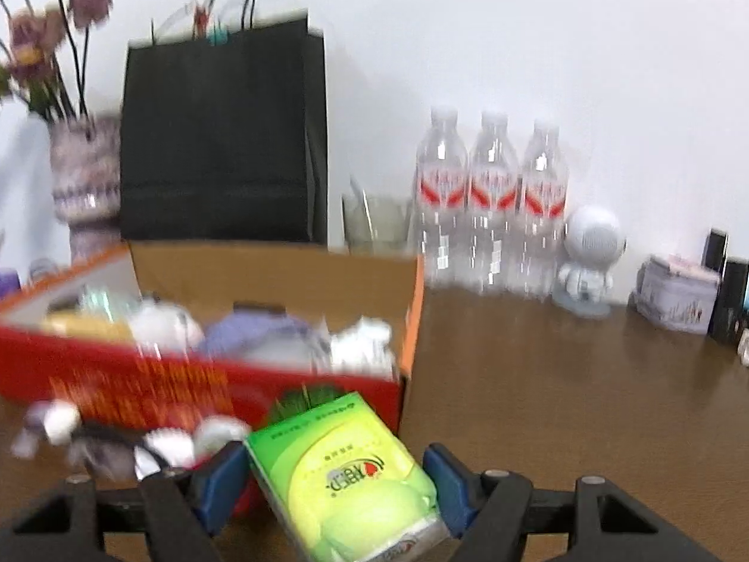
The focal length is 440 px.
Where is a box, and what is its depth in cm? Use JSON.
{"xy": [352, 499], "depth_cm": 11.8}
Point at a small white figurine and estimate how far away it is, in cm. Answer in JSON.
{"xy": [594, 243], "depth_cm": 46.3}
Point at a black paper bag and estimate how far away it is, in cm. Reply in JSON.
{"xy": [223, 133], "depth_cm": 45.9}
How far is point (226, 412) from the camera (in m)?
0.238
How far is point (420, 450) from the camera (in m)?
0.272
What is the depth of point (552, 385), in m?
0.341
